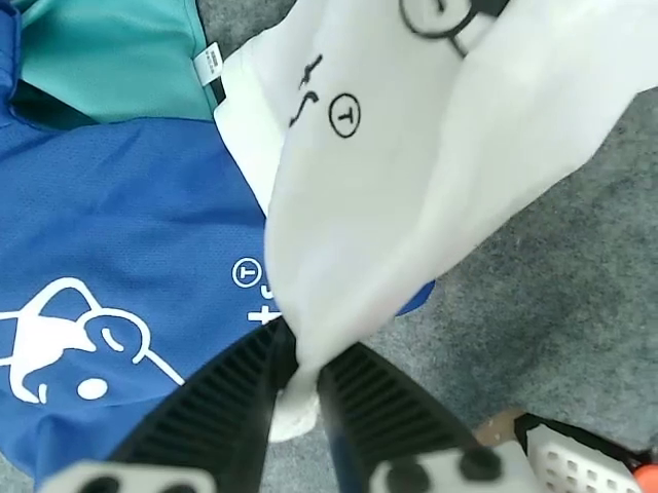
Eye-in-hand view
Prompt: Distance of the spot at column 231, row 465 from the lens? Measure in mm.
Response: 81

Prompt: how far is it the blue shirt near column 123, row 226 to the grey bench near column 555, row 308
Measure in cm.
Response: 20.2

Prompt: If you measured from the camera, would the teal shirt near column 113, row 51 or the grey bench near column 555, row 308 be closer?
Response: teal shirt

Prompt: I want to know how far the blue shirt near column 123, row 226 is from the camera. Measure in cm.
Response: 18.8

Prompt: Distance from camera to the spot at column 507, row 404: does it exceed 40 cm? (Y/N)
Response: N

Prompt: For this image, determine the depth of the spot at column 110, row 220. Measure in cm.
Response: 18.7

